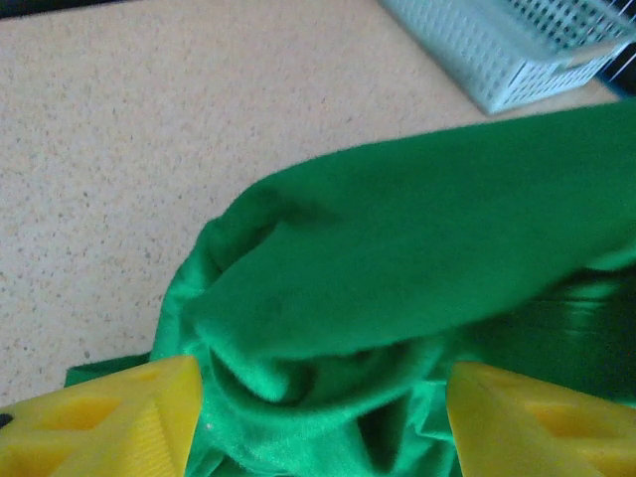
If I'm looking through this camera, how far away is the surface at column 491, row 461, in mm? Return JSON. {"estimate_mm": 71}
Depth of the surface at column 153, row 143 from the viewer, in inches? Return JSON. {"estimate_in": 14.7}
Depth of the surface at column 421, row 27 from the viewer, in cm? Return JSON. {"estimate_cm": 50.5}
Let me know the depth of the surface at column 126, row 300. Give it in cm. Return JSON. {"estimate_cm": 29.6}
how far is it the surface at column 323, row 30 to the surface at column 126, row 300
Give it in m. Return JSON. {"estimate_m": 0.417}
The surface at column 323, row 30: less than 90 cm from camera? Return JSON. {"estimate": true}
